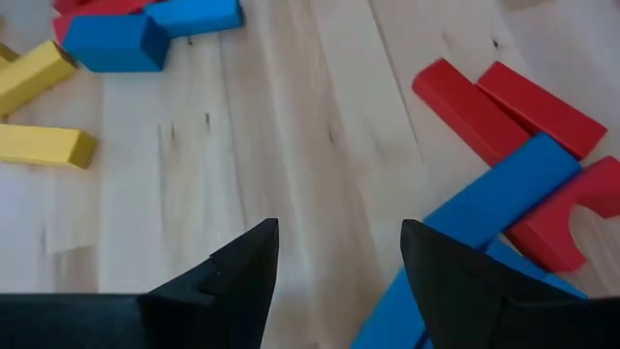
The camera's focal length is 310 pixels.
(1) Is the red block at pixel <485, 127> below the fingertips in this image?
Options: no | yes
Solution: no
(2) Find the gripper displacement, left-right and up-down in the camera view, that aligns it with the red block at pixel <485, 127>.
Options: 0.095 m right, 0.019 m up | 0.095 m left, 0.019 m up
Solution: 0.095 m right, 0.019 m up
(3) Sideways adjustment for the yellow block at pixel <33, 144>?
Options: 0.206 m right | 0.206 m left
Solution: 0.206 m left
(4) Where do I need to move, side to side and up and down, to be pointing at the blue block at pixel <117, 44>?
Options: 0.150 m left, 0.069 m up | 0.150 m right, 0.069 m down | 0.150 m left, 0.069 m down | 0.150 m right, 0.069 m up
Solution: 0.150 m left, 0.069 m up
